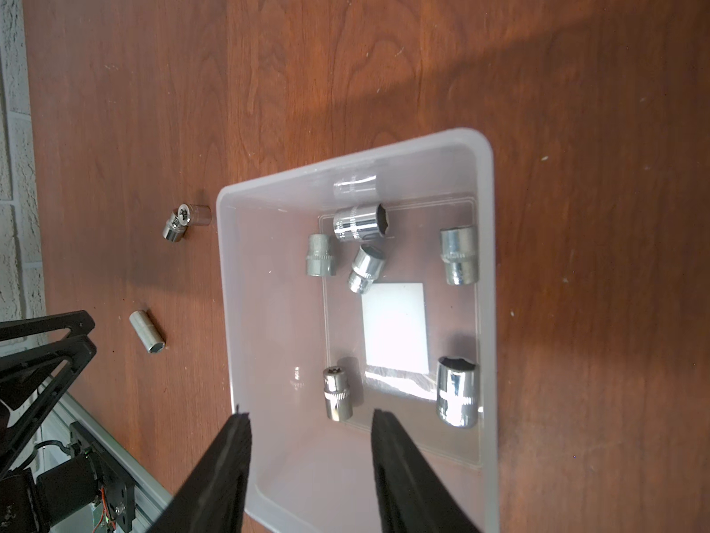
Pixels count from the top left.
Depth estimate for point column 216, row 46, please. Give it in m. approx. 0.212 metres
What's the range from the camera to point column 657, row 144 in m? approx. 0.123 metres
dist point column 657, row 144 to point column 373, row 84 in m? approx. 0.117 metres
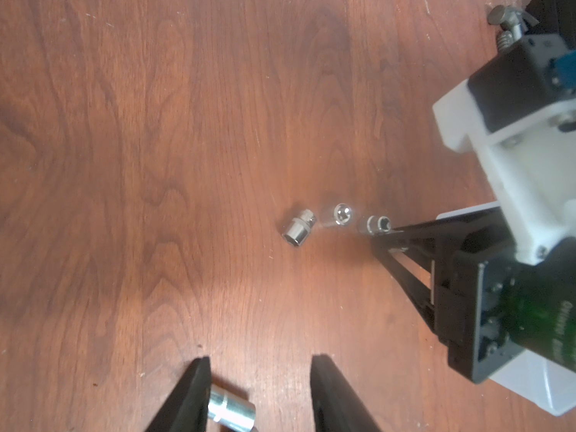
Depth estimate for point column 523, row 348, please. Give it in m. approx. 0.153 metres
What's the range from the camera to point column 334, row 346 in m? approx. 0.210 metres
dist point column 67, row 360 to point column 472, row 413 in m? approx. 0.344 metres
